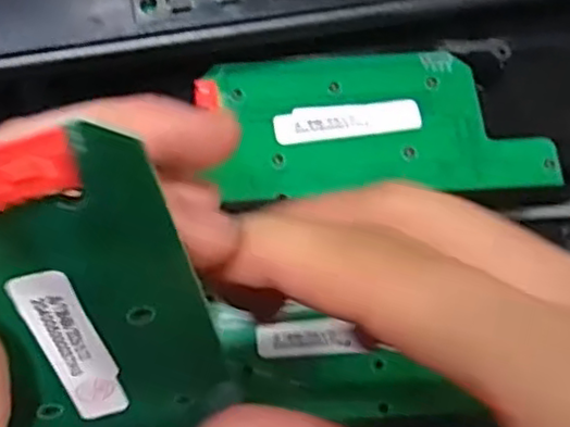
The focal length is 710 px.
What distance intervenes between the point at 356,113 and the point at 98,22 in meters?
0.092

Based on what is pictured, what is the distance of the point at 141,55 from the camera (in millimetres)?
230

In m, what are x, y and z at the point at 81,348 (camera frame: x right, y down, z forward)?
(-0.039, 0.025, 0.134)

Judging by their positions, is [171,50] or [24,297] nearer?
[24,297]

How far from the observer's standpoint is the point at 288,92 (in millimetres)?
248

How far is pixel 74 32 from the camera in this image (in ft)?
0.730

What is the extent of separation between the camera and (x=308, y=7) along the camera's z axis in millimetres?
234

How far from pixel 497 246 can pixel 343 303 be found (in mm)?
33

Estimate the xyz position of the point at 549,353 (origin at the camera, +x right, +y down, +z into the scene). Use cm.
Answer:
(3.9, 2.1, 11.3)

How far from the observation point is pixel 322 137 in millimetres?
244

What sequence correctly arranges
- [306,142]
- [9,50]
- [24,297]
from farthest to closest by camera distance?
[306,142], [9,50], [24,297]

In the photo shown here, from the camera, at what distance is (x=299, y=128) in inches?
9.59

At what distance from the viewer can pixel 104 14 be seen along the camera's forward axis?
0.223 metres

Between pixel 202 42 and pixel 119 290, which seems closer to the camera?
pixel 119 290

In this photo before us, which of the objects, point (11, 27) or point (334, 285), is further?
point (11, 27)

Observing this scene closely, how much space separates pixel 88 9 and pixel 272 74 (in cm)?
6.7

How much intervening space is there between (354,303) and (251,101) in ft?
0.438

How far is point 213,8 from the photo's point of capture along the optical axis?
228 millimetres

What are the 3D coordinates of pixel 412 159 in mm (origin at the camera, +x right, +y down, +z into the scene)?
(42, -19, 243)

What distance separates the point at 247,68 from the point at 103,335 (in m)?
0.139

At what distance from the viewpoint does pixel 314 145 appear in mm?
243

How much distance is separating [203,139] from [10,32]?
107 mm

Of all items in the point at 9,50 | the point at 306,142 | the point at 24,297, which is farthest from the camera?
the point at 306,142
